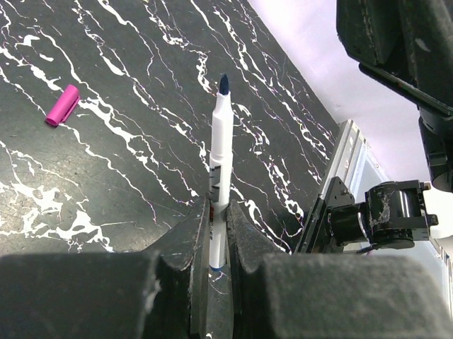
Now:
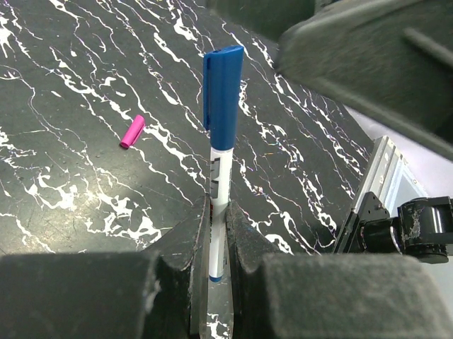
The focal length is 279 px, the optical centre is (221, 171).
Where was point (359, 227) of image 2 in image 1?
[326, 213]
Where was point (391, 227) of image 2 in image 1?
[359, 212]
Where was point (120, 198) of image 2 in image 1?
[46, 189]
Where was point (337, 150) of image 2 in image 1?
[304, 133]
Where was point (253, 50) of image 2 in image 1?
[214, 19]
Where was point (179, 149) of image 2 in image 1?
[125, 128]
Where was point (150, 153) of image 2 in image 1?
[87, 133]
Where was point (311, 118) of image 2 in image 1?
[277, 98]
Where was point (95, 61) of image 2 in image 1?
[9, 12]
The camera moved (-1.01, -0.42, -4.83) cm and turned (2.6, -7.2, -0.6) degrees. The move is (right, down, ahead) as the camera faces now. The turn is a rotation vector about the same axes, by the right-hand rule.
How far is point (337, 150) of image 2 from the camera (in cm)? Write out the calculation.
Same point in image 1: (304, 133)
Lens distortion: small
Without the rotation = (304, 133) rotated by (-2.6, 7.2, 0.6) degrees = (344, 145)
Parallax in x = 344 - 337 = 7 px, too small to triangulate
Depth by eye ≈ 53.6 cm
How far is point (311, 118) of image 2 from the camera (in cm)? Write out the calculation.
Same point in image 1: (277, 98)
Lens distortion: small
Without the rotation = (277, 98) rotated by (-2.6, 7.2, 0.6) degrees = (315, 110)
Parallax in y = 110 - 118 = -8 px, too small to triangulate
Depth by eye ≈ 52.5 cm
